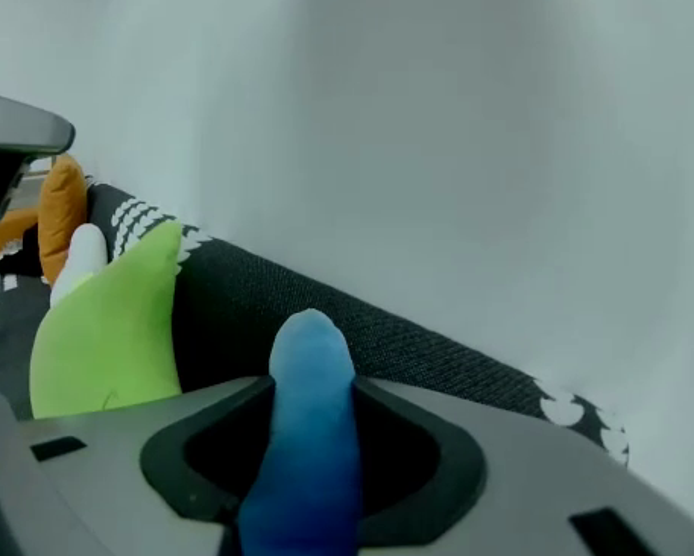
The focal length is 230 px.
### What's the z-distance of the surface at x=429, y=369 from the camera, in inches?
6.7 inches.

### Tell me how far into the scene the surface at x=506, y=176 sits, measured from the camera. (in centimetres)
14.2 centimetres.

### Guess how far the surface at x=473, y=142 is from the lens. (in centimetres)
14.3 centimetres.

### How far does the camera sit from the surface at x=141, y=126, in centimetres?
31.0 centimetres.

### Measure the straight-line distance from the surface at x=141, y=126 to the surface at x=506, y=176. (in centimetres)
62.2 centimetres.

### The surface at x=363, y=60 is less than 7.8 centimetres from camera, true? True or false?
False.

